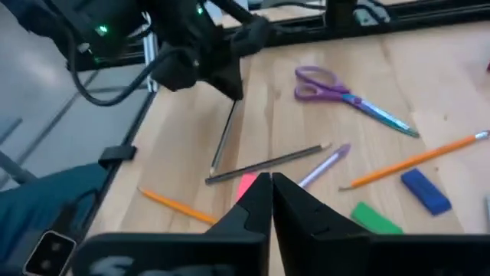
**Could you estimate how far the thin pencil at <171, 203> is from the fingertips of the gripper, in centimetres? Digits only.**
23.6

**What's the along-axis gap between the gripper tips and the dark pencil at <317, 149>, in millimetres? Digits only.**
202

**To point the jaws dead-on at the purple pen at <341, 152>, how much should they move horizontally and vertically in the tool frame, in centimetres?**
right by 10.7 / down by 7.0

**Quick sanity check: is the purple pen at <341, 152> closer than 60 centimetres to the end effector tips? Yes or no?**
yes

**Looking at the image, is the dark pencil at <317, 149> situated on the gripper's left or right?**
right

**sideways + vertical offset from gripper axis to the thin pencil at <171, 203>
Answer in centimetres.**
left by 10.5 / down by 12.9

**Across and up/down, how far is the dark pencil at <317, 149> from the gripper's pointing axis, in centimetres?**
right by 8.1 / down by 7.0

